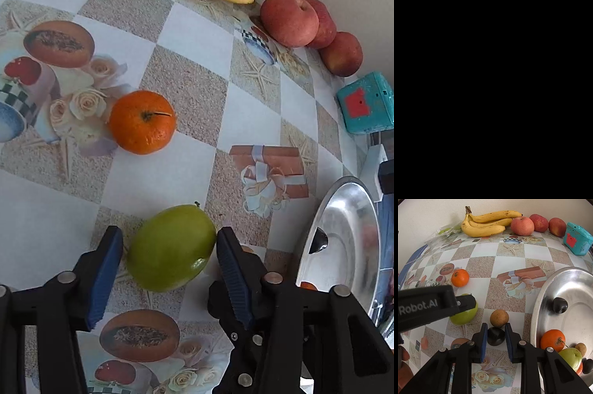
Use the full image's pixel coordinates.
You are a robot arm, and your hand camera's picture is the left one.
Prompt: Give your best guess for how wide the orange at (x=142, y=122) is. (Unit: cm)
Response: The real-world width of the orange at (x=142, y=122) is close to 4 cm.

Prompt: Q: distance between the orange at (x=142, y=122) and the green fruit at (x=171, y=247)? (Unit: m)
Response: Measured point to point, the orange at (x=142, y=122) and the green fruit at (x=171, y=247) are 0.06 m apart.

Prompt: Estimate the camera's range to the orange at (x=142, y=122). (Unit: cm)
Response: The camera sees the orange at (x=142, y=122) at a depth of 12 cm.

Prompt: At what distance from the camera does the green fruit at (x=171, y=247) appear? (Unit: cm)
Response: Along the camera's viewing axis, the green fruit at (x=171, y=247) is 11 cm out.

